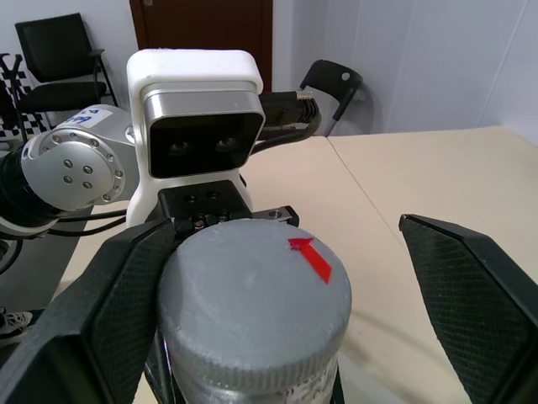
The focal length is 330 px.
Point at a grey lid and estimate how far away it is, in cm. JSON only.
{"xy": [253, 321], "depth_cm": 7.0}
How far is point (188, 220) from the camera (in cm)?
13.4
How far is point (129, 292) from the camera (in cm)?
6.5
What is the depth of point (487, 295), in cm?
6.4
